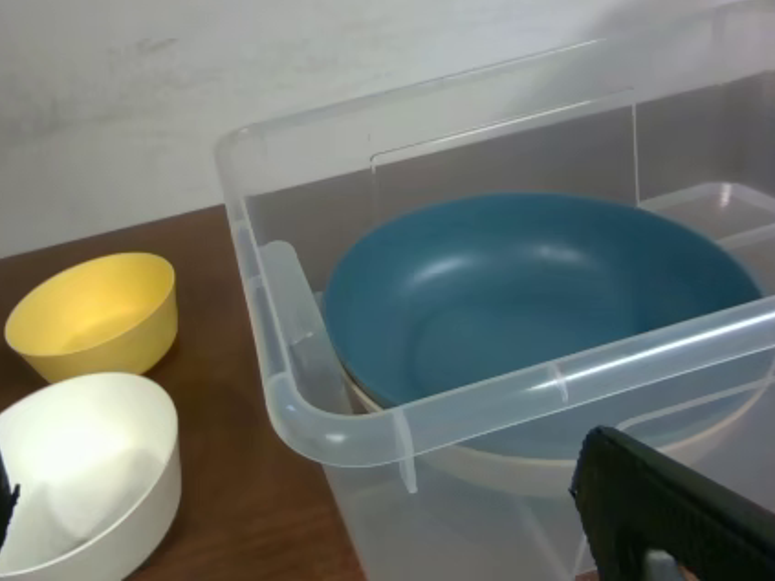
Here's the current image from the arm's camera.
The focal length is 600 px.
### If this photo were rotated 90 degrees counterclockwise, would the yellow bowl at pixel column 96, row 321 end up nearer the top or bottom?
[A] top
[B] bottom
[B] bottom

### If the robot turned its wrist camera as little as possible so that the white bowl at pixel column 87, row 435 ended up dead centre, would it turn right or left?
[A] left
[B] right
[A] left

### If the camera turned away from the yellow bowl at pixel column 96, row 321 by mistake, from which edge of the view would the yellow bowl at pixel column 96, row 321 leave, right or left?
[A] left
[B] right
[A] left

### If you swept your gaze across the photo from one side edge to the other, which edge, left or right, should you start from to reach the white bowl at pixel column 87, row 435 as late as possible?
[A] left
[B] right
[B] right

